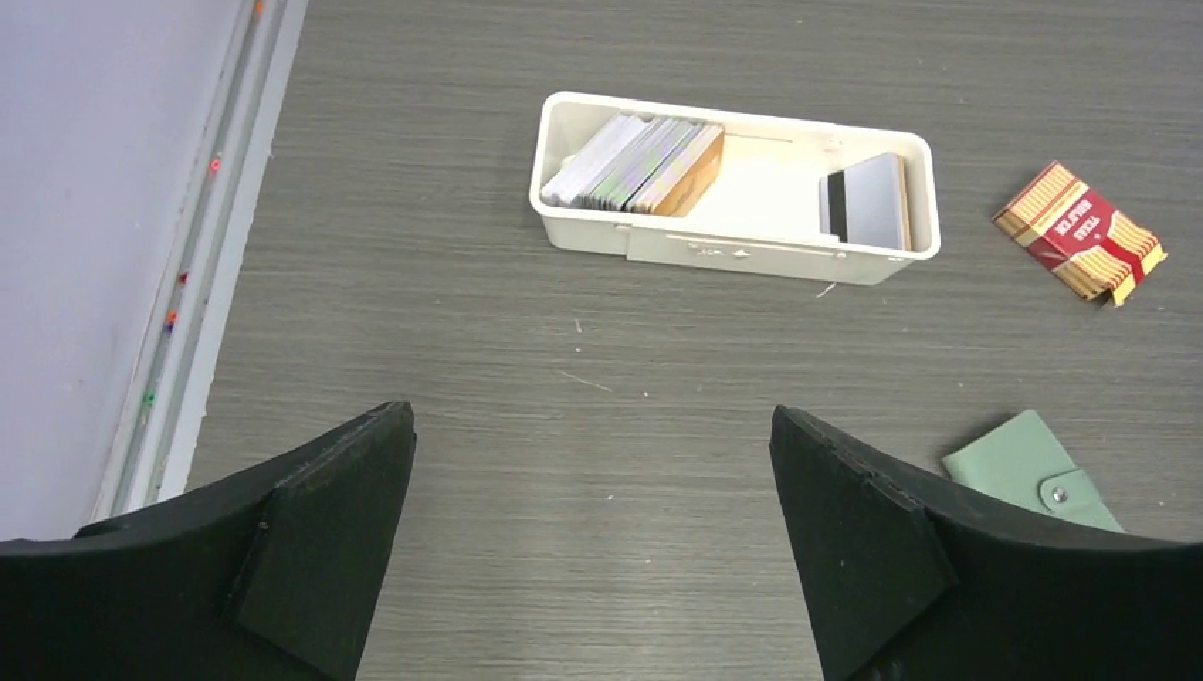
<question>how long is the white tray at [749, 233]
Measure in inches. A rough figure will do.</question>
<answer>11in</answer>
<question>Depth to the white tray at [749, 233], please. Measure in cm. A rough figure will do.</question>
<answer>40cm</answer>
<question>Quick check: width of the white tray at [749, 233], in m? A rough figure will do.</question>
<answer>0.11m</answer>
